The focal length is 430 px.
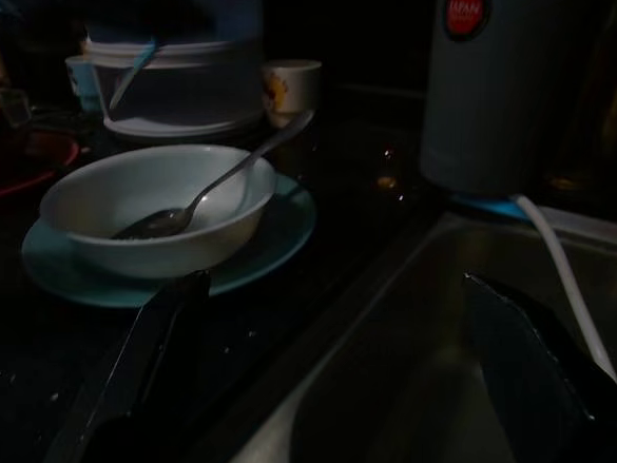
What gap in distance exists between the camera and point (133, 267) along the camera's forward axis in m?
0.256

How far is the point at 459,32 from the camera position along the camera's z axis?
34.4cm

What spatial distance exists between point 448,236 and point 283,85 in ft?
0.983

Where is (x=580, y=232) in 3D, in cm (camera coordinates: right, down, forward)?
(25.0, 0.1, 39.2)

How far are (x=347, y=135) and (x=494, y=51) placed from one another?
239 millimetres

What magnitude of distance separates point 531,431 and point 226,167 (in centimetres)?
31.6

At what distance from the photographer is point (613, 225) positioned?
384 millimetres

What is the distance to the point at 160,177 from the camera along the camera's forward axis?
357 millimetres

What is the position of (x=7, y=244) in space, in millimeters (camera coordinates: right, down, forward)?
(-229, 10, 319)

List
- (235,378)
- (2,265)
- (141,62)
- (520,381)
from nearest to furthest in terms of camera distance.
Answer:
(520,381)
(235,378)
(2,265)
(141,62)

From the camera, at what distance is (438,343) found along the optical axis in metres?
0.457

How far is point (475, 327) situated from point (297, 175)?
350 mm

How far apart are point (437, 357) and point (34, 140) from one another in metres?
0.527

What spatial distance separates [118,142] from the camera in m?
0.551

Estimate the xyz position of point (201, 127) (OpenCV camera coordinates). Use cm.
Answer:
(-13.7, -13.5, 54.1)

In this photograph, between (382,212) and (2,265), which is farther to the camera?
(382,212)

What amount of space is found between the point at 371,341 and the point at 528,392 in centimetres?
24.3

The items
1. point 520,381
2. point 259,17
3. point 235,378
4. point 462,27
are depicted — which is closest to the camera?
point 520,381

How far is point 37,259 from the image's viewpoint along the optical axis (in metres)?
0.285

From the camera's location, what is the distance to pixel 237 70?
1.793ft

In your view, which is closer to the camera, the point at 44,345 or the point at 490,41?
the point at 44,345

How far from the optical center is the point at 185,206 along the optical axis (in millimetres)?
349

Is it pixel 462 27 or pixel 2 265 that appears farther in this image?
pixel 462 27
